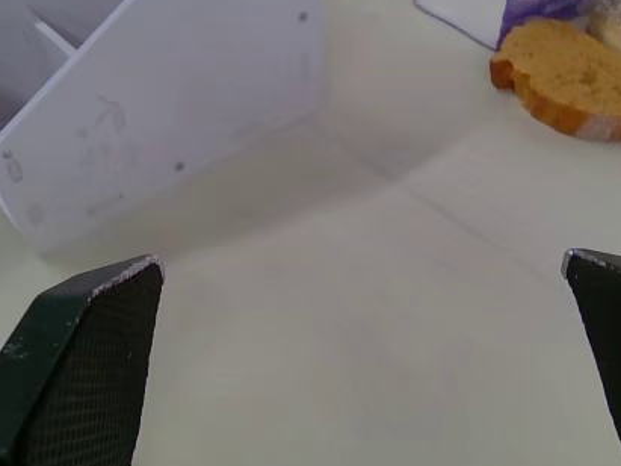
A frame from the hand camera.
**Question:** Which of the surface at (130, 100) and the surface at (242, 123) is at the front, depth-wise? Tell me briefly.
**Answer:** The surface at (130, 100), I think.

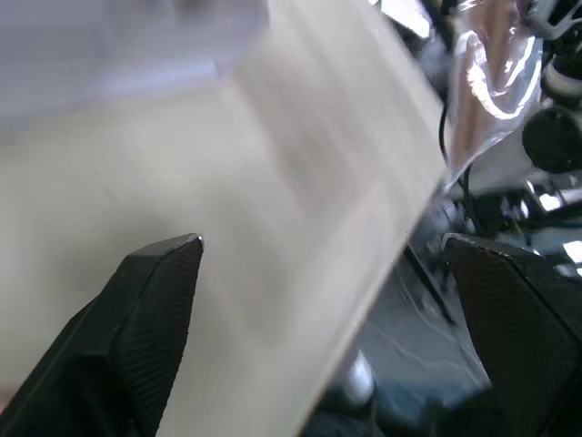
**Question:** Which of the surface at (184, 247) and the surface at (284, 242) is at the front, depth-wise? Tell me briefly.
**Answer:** The surface at (184, 247), I think.

